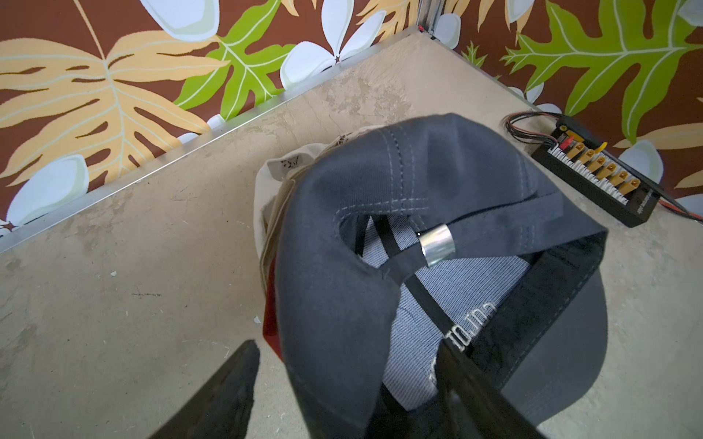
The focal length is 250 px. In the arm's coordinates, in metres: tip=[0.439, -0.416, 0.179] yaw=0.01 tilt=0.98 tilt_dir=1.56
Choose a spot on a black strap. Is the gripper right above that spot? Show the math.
Black strap: at (430, 307)
Where the gripper would land: (349, 355)
Error right in the image ≈ 0.068 m
Error up in the image ≈ 0.034 m
Image right, in the arm's axes = (cos(yaw), sin(yaw)) = (cos(0.01), sin(0.01)) = (1.000, 0.010)
Image up, in the arm's axes = (-sin(yaw), cos(yaw)) = (-0.010, 1.000)
Move = error right × image right + error up × image up = 0.068 × (1.000, 0.010) + 0.034 × (-0.010, 1.000) = (0.068, 0.035) m
Goal = tip + move = (0.439, -0.416) + (0.068, 0.035) = (0.507, -0.381) m
Distance to move = √(0.068² + 0.035²) = 0.076 m
Lined up (within 0.02 m)? 0.076 ≥ 0.02, so no
